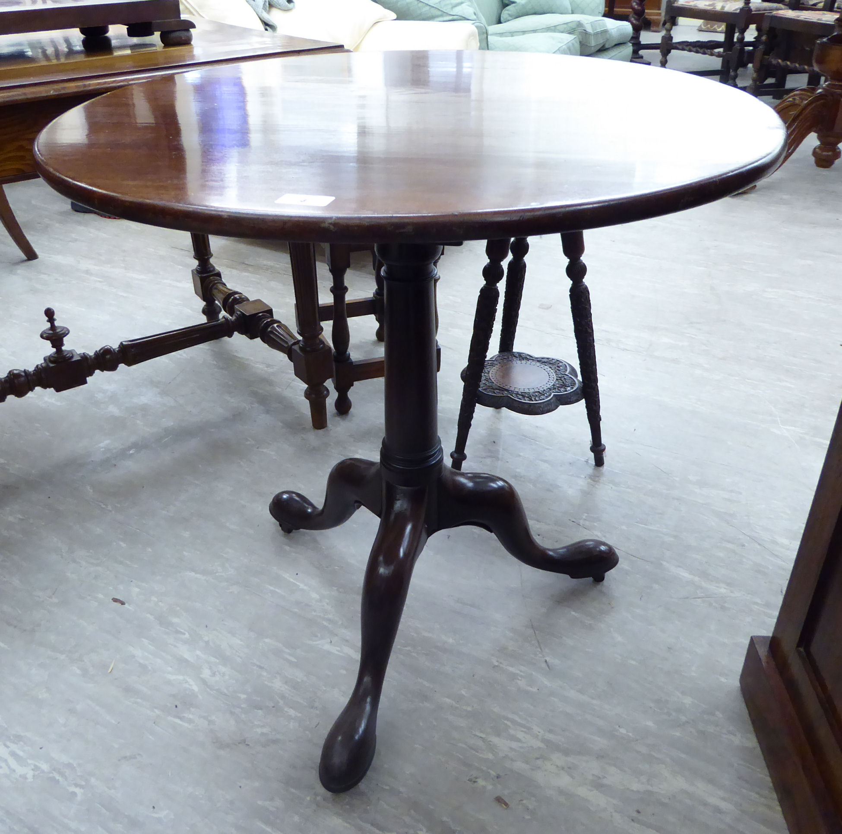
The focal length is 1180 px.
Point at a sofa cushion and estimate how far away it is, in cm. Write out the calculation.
Position in the image: (569, 24)
Endpoints: (490, 26), (630, 33)
Size in the image = sqrt((630 - 490)^2 + (33 - 26)^2) = 140 px
True size: about 49.2 cm
Depth = focal length * true size / size in the image = 1180 * 49.2 / 140 = 414.7 cm
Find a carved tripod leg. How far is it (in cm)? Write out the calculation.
Position in the image: (376, 635)
Endpoints: (338, 792), (412, 489)
Size in the image = sqrt((412 - 338)^2 + (792 - 489)^2) = 312 px
True size: about 35.6 cm
Depth = focal length * true size / size in the image = 1180 * 35.6 / 312 = 134.6 cm
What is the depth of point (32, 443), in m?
1.863
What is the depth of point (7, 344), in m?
2.174
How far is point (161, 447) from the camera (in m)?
1.852
